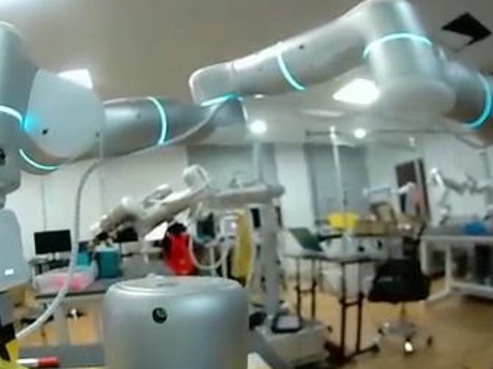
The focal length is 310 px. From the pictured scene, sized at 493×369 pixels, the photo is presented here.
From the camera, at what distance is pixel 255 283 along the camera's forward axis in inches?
80.92

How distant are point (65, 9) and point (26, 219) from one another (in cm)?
353.1

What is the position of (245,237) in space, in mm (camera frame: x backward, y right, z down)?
(-4378, -6, 745)

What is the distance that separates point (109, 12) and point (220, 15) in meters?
0.872

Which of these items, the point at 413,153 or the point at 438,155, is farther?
the point at 413,153

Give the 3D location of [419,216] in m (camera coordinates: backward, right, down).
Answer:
(-4.421, 2.810, 0.373)

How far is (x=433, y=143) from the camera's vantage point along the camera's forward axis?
4506 mm

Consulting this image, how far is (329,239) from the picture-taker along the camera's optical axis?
14.822 feet

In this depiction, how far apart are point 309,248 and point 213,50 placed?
2.013m

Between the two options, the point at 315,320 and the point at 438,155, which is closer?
the point at 315,320

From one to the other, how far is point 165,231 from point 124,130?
403.4cm

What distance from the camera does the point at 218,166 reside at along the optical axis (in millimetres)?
5083

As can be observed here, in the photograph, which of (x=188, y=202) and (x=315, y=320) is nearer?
(x=188, y=202)

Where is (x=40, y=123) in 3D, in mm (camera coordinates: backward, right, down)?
(-275, -214, -76)

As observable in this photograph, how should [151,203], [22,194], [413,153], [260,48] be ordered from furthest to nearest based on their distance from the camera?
1. [413,153]
2. [22,194]
3. [260,48]
4. [151,203]

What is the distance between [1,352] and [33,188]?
483.0 centimetres

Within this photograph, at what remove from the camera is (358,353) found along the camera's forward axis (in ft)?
6.193

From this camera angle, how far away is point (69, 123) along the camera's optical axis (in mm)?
304

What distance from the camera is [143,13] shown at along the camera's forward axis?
2.080 m

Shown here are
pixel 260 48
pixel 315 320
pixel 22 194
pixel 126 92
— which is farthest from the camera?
pixel 22 194

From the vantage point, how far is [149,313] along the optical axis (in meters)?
0.079

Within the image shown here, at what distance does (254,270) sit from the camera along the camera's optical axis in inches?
80.37

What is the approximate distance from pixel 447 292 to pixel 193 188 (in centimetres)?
311.5
